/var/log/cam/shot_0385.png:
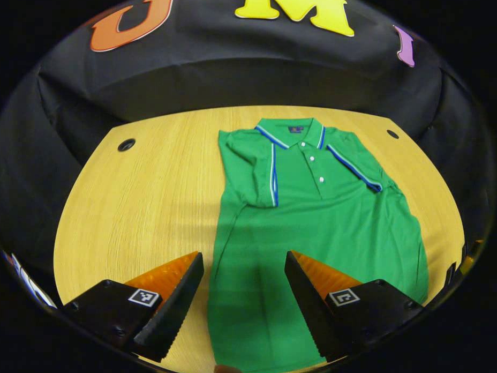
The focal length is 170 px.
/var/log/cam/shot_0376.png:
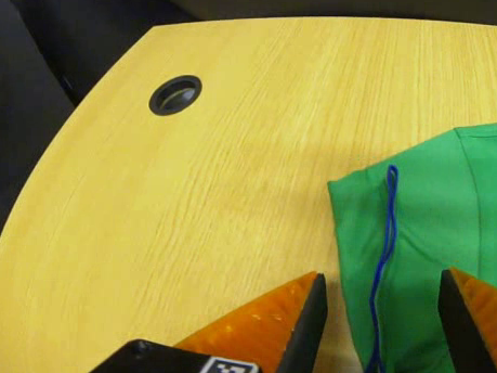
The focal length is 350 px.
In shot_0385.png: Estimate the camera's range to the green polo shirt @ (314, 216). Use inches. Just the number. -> 8.9
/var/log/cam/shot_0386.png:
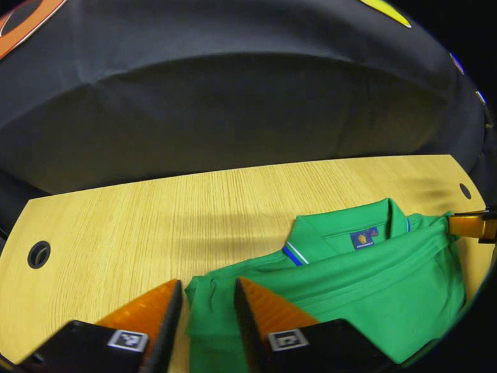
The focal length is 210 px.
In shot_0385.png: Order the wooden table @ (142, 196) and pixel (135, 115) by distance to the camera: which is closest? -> wooden table @ (142, 196)
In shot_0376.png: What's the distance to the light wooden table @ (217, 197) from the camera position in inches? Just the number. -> 8.9
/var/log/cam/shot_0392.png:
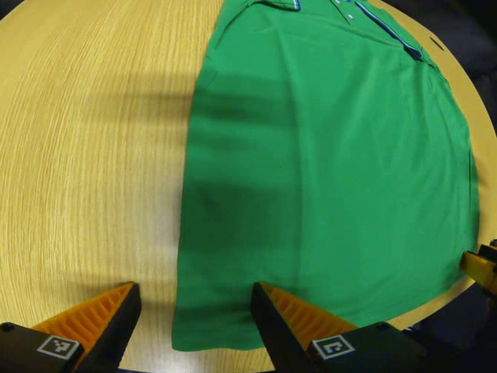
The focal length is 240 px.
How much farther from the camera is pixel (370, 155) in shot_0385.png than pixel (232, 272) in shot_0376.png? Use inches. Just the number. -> 4.5
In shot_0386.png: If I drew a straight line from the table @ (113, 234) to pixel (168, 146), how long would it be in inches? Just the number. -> 5.8
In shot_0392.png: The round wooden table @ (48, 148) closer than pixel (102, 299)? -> No.
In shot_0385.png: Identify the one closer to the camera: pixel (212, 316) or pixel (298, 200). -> pixel (212, 316)
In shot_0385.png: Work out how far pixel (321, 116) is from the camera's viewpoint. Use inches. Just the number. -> 17.1
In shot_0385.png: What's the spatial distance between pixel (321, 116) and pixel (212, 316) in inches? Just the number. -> 22.1
